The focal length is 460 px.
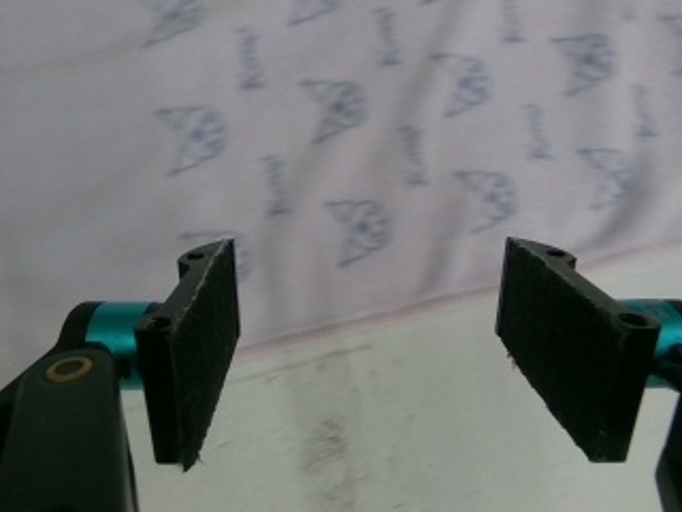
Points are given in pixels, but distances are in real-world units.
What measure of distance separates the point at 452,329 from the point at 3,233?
0.625 feet

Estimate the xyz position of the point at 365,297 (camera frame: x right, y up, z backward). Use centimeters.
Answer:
(1.0, -1.8, -20.2)

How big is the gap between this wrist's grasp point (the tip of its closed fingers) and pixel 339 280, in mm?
88

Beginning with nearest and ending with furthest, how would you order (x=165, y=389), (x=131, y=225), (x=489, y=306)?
(x=165, y=389), (x=131, y=225), (x=489, y=306)

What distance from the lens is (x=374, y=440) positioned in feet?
0.66

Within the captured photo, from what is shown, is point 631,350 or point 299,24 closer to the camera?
point 631,350

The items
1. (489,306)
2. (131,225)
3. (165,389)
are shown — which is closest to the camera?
(165,389)

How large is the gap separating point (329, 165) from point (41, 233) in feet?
0.40

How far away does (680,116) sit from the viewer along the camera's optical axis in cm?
23.5

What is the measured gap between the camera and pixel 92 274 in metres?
0.18

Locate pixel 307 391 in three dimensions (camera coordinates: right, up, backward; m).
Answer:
(-0.014, -0.057, -0.195)

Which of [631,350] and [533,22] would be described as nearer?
[631,350]

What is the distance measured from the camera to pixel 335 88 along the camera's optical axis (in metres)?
0.20

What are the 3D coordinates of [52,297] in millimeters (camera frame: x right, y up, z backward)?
(-115, -17, -179)

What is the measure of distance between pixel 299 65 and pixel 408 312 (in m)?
0.12

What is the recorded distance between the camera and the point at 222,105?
0.635 feet

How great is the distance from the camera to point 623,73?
0.754ft

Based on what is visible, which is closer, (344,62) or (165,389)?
(165,389)

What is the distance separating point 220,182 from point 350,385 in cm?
10.2

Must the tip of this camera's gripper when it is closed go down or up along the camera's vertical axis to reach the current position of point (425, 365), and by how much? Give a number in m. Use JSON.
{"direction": "down", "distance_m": 0.042}

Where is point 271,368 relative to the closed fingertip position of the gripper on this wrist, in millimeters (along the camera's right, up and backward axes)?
(-33, -40, -80)

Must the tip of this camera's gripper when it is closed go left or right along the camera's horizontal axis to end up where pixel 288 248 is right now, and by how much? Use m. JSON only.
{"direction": "left", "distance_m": 0.026}

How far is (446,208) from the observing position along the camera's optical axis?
21.0 cm

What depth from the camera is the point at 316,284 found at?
0.650 ft

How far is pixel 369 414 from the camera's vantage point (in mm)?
200

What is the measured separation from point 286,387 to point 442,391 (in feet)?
0.23

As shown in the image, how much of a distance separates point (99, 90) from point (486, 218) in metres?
0.17
